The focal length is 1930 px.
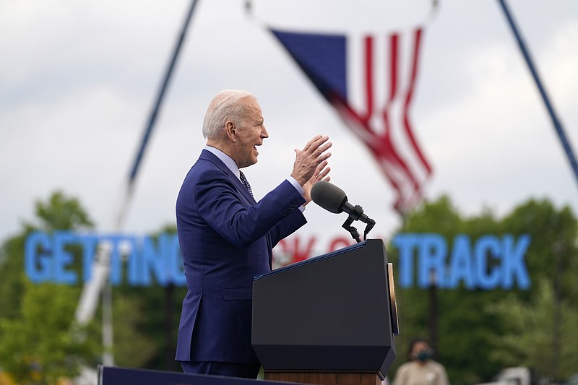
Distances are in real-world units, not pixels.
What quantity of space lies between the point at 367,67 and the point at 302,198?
166ft

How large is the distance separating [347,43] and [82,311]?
14.4 meters

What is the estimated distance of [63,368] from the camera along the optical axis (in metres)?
55.9

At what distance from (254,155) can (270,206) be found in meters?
0.81

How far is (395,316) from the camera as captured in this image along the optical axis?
7.23m

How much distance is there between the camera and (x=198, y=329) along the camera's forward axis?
7507 millimetres

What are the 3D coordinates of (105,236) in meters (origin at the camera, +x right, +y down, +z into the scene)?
(-6.76, 1.62, 71.00)

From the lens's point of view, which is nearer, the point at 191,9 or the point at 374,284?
the point at 374,284

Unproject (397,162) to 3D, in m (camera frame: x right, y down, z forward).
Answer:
(3.44, -0.94, 61.00)

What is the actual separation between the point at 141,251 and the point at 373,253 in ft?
239

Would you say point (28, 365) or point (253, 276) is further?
point (28, 365)

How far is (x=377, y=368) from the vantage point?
682 centimetres

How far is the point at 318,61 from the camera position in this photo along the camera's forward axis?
209ft

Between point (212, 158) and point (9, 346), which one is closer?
point (212, 158)

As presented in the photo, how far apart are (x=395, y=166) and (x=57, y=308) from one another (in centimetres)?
1239

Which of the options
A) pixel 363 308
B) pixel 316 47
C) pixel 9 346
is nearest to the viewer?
pixel 363 308

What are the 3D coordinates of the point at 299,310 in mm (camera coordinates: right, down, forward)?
(37, 422, 6867)

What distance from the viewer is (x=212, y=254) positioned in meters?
7.53

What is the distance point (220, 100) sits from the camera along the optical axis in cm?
787

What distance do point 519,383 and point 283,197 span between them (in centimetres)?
2200

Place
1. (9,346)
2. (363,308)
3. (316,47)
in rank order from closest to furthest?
(363,308)
(9,346)
(316,47)

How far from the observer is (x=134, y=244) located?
241 feet

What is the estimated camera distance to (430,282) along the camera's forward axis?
254 feet
